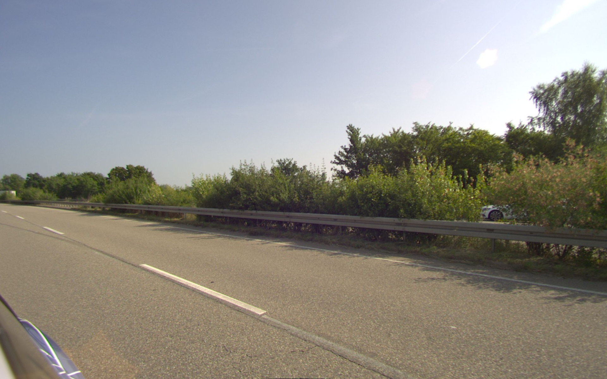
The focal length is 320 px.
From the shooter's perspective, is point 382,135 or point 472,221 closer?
point 472,221

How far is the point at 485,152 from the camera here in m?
23.3

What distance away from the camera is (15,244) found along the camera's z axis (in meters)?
9.75

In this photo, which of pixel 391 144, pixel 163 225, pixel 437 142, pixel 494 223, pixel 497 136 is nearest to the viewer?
pixel 494 223

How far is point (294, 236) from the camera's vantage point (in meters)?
9.75

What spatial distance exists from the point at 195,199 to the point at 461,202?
11.7 m

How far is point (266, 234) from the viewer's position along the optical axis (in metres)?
10.4

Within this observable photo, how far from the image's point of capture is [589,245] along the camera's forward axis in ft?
17.8

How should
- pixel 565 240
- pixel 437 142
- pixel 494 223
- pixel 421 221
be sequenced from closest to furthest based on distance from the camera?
pixel 565 240 → pixel 494 223 → pixel 421 221 → pixel 437 142

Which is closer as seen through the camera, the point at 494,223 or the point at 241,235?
the point at 494,223

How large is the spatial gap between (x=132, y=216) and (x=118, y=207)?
12.6ft

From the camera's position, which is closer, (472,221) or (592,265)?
(592,265)

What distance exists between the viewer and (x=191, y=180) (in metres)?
14.8

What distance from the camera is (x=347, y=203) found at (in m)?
9.12

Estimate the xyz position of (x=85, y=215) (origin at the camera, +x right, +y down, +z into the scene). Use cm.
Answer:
(-1543, 192, 2284)

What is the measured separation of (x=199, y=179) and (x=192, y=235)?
15.4ft

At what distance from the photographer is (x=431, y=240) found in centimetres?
782

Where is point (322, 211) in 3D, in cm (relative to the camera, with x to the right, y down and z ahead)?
(75, 70, 987)

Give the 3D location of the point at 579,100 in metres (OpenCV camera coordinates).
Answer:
(19.74, -6.00, 22.18)

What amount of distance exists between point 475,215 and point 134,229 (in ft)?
42.3

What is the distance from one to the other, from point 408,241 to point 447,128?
27.3 meters

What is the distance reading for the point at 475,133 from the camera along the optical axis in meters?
24.1

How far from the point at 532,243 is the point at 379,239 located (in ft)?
10.9
